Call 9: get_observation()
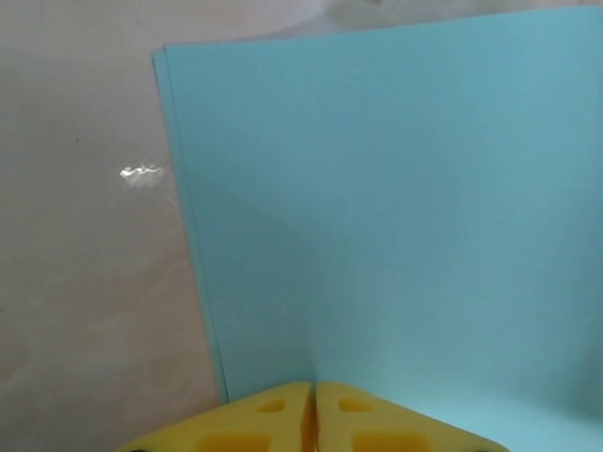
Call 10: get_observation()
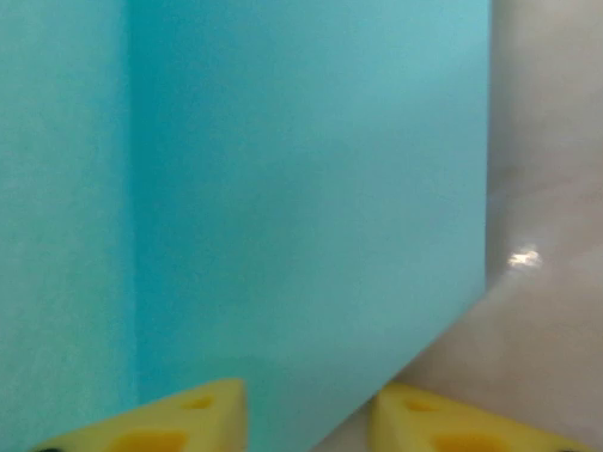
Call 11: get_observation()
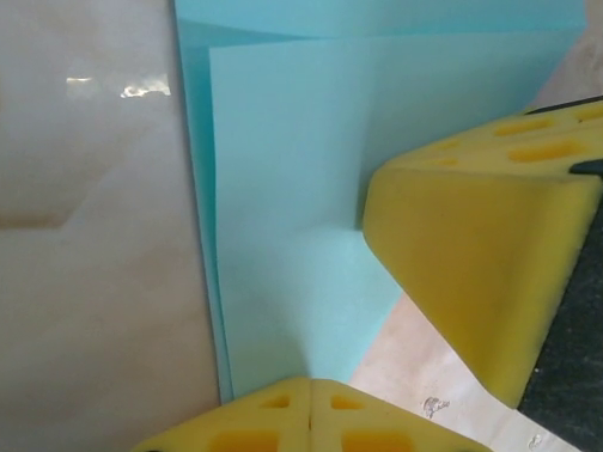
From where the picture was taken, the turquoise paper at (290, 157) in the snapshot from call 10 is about 10 cm away.
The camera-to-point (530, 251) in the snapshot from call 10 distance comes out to 8 cm.
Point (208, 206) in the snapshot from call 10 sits 10 cm from the camera.
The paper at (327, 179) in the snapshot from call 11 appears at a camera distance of 8 cm.
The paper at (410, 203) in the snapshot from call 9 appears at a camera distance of 10 cm.
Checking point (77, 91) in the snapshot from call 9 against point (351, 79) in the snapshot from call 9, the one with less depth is point (77, 91) in the snapshot from call 9.
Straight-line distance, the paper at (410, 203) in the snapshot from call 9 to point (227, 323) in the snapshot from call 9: 4 cm.
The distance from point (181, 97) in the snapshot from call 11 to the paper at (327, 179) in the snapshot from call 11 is 3 cm.
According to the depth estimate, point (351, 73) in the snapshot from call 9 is 9 cm from the camera.
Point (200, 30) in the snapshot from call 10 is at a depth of 10 cm.
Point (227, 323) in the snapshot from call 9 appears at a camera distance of 8 cm.
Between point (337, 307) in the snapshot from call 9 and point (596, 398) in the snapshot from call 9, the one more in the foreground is point (337, 307) in the snapshot from call 9.
